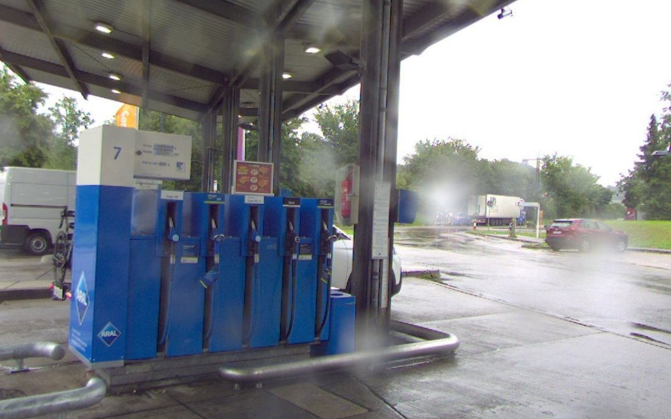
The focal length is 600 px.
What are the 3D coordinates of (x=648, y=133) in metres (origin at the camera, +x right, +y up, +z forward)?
(23.97, 5.68, 49.13)

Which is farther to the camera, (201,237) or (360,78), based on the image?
(360,78)

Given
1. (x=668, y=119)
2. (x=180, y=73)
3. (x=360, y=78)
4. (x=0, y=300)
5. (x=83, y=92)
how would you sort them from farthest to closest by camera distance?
(x=668, y=119)
(x=83, y=92)
(x=180, y=73)
(x=0, y=300)
(x=360, y=78)

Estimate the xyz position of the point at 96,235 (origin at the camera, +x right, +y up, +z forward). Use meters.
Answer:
(-1.83, -0.19, 4.40)

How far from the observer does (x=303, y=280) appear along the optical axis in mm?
5673

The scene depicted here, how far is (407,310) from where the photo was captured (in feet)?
28.2

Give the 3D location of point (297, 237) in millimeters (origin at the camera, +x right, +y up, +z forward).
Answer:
(-365, -248, 5619)

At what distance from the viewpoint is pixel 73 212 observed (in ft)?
15.1

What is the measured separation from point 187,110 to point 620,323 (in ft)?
70.3

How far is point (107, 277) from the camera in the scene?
4435mm

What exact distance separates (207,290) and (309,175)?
2119 inches

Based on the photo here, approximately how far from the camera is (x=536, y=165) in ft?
267

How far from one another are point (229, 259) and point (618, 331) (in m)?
5.24

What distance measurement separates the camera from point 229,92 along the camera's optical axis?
57.6 feet

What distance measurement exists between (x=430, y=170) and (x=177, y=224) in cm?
7236

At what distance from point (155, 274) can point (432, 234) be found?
67.9 m

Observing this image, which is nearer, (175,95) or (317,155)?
(175,95)

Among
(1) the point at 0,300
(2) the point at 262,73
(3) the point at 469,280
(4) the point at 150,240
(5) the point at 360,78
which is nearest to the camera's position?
(4) the point at 150,240

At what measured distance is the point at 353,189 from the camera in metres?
6.38

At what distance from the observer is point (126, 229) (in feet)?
15.5

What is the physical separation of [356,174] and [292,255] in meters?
1.33

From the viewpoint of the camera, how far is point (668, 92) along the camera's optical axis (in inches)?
2173
